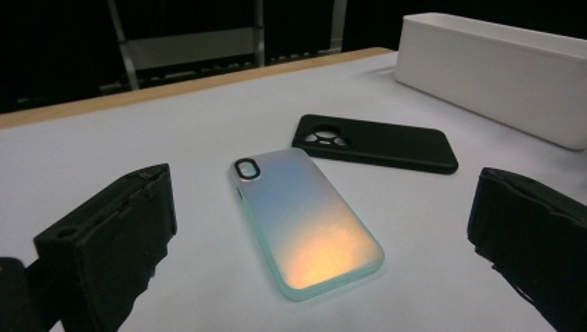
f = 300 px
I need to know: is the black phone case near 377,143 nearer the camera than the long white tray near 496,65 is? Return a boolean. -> true
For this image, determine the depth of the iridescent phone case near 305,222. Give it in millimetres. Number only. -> 230
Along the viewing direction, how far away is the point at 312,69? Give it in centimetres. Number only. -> 52.1
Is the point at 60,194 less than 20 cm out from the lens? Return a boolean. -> false
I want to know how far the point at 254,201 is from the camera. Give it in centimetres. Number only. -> 24.4
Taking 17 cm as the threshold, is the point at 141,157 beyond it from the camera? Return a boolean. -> true
